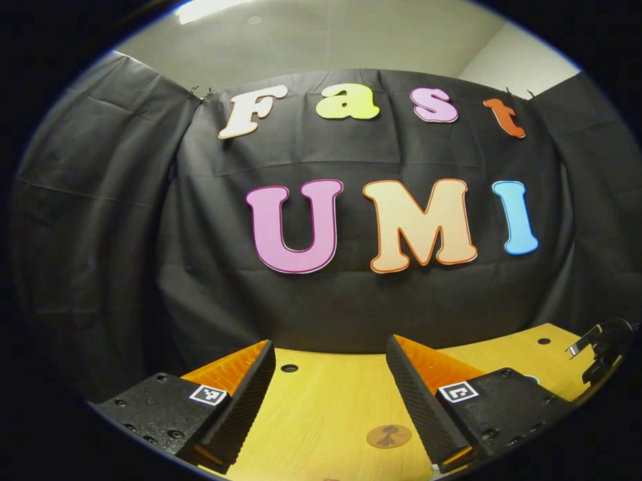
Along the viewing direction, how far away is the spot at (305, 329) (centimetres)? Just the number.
65.2
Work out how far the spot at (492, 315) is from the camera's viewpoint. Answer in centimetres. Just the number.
53.9
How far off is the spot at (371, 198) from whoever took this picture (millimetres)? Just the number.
613
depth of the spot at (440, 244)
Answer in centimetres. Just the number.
58.9
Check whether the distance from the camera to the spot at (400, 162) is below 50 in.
yes
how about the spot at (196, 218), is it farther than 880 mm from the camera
no
